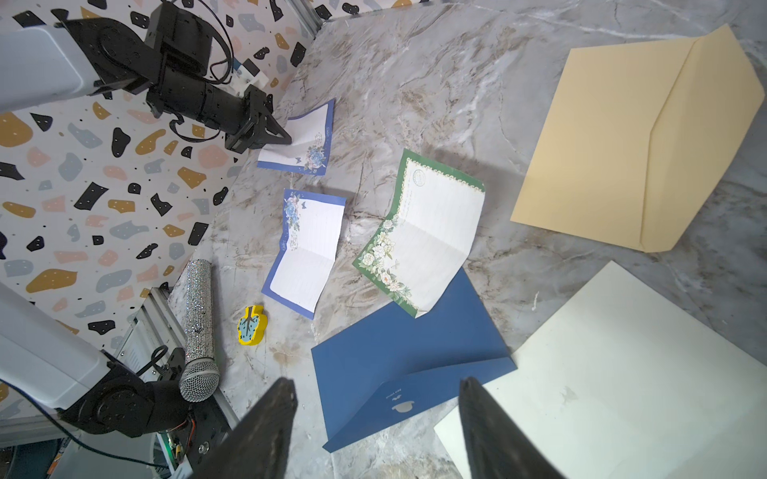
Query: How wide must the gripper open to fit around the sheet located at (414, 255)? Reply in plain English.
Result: That'd be about 11.9 centimeters.
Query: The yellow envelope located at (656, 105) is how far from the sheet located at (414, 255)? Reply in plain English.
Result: Somewhere around 27.7 centimeters.
